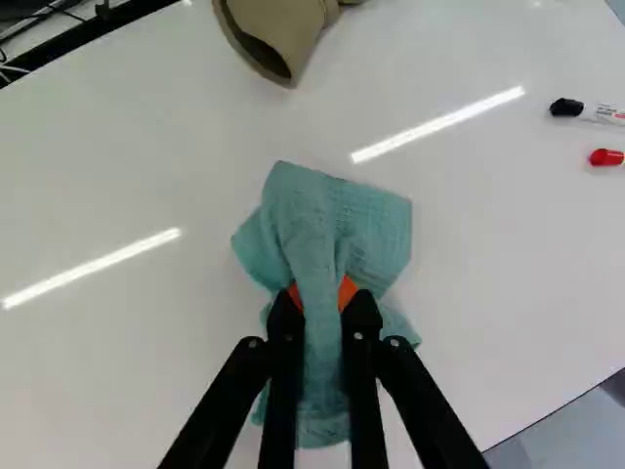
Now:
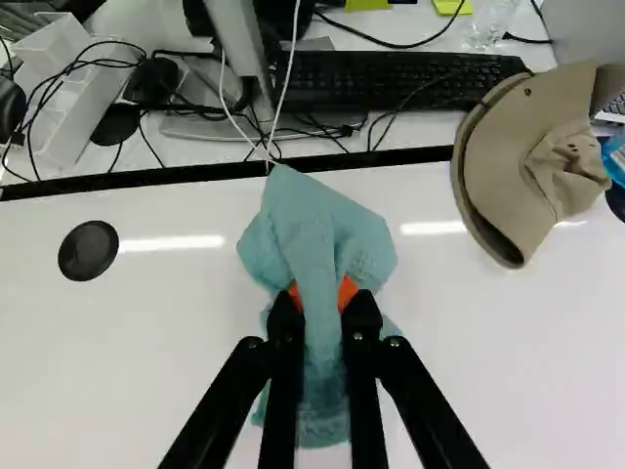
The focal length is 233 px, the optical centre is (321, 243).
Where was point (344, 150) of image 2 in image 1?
[80, 22]
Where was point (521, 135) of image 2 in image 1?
out of view
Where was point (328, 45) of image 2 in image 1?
out of view
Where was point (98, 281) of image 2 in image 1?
out of view
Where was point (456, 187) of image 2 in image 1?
[218, 14]
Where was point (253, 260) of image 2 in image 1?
moved
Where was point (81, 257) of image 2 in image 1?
out of view
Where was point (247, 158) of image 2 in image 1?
out of view
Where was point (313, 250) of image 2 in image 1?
moved
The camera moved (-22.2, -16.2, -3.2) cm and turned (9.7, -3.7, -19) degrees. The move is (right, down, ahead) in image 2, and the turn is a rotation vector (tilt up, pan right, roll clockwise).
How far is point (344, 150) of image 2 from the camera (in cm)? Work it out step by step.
Match in image 1: (80, 22)
Lens distortion: too large to triangulate
Depth by eye ≈ 37.1 cm
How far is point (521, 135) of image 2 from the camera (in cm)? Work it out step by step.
Match in image 1: out of view, so can't triangulate
Depth by eye ≈ 34.9 cm
